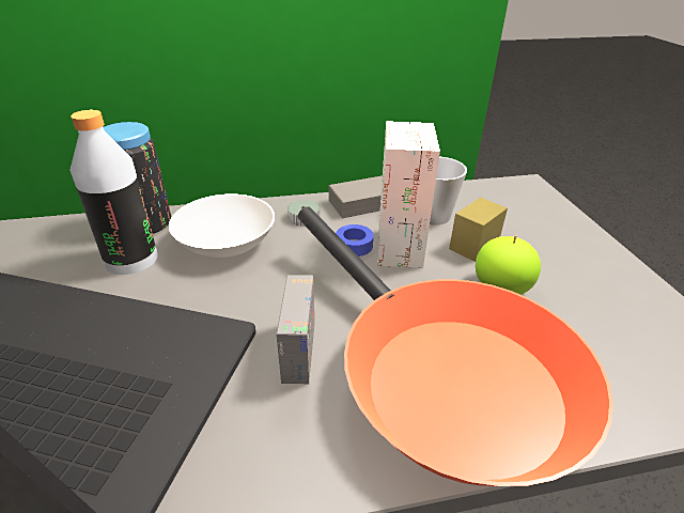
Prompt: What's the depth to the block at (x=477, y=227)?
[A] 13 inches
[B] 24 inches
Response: B

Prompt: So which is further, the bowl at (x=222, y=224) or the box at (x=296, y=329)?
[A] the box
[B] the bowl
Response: B

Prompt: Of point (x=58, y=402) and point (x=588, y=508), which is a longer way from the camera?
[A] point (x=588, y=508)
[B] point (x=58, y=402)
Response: A

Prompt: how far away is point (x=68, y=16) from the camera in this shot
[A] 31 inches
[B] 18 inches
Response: A

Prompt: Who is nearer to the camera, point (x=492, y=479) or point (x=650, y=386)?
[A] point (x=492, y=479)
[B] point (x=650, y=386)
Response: A

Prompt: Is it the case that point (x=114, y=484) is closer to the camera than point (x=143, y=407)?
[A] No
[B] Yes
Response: B

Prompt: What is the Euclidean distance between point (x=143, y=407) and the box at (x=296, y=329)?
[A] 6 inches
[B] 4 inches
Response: A

